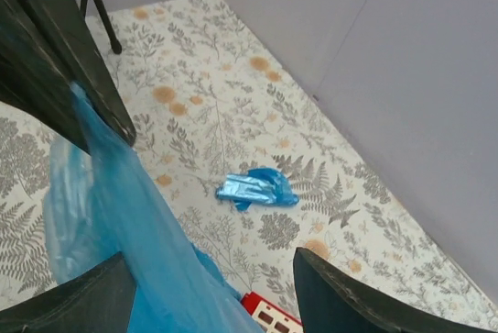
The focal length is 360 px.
- What's the distance to the trash bag at (109, 211) from the camera position?
- roughly 4.5 in
- Need the left-right offset of the trash bag at (109, 211) wrt the fingertips.
- left: 1.3 in
